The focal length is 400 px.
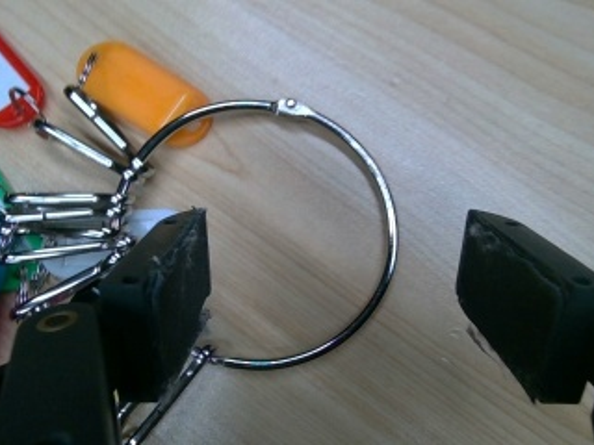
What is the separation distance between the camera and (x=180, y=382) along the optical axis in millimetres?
125

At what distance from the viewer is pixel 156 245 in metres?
0.081

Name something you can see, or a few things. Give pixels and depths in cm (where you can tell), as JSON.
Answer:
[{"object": "large thin silver wire ring", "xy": [379, 199]}, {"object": "orange tag", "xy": [136, 88], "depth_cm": 13.4}]

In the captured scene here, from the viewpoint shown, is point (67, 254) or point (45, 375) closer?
point (45, 375)

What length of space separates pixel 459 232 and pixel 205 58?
0.345 feet

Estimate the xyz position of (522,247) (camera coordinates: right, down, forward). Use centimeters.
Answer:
(4.4, 0.5, 7.8)

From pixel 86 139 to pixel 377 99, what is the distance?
10.0cm

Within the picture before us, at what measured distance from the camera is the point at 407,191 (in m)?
0.135

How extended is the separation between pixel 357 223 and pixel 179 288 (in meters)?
0.070

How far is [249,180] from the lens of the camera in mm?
135

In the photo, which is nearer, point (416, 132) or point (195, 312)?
point (195, 312)

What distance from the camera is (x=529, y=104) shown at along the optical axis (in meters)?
0.140

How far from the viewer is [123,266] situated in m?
0.073

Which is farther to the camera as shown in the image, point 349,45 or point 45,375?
point 349,45

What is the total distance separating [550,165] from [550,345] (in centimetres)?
9.1

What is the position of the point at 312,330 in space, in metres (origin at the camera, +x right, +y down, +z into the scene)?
(0.005, 0.035, 0.129)

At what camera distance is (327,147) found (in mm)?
136

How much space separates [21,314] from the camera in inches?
4.88
